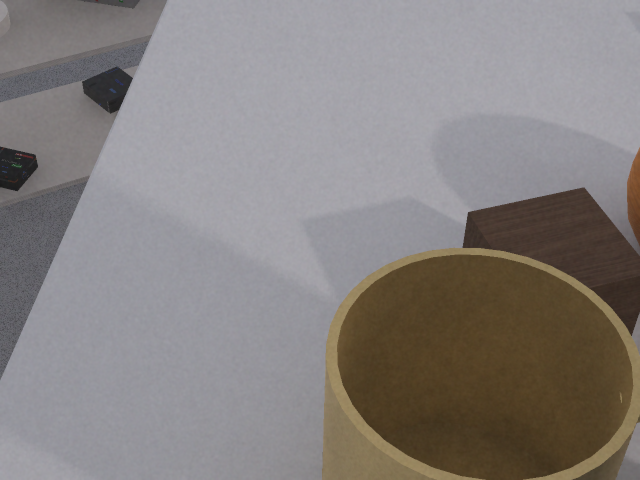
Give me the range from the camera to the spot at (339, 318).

28.2 cm

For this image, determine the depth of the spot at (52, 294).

40.5 cm

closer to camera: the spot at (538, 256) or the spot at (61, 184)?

the spot at (538, 256)

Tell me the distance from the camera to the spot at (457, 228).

43.8 cm

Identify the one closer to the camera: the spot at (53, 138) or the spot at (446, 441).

the spot at (446, 441)

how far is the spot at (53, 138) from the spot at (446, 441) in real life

154.3 cm

